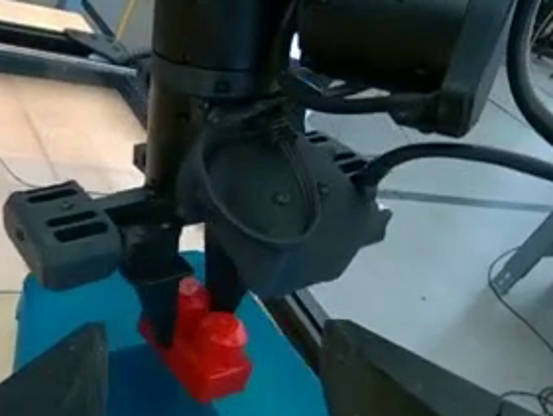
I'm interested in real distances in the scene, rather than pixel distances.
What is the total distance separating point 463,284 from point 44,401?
2745 mm

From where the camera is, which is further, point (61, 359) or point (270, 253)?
point (270, 253)

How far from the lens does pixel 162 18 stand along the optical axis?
0.24 meters

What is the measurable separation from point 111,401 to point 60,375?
26.9 centimetres

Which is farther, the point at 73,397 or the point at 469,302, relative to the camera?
the point at 469,302

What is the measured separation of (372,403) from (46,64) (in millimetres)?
572

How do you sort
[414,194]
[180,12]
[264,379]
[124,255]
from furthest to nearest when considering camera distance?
[414,194] → [264,379] → [124,255] → [180,12]

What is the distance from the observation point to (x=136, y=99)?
0.62 m

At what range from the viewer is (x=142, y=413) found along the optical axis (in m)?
0.33

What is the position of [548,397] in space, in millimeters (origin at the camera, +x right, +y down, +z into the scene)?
(878, 630, 2282)

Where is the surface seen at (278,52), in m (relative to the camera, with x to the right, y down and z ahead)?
(-0.001, -0.059, 0.249)

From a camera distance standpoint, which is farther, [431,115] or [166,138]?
[166,138]

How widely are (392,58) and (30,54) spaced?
454 millimetres

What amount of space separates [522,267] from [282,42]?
9.272 feet

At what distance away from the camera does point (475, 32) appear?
20.7 cm

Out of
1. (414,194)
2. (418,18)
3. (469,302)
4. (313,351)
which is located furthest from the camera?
(414,194)

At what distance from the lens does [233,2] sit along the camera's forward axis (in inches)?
9.09

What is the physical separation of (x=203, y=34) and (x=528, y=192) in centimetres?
394.4

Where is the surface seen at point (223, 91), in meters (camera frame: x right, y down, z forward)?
(-0.021, -0.044, 0.246)

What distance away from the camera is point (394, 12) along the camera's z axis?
0.21 meters

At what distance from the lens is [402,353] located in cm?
9.4

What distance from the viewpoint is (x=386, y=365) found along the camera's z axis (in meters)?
0.09

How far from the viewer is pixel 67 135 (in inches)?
20.78
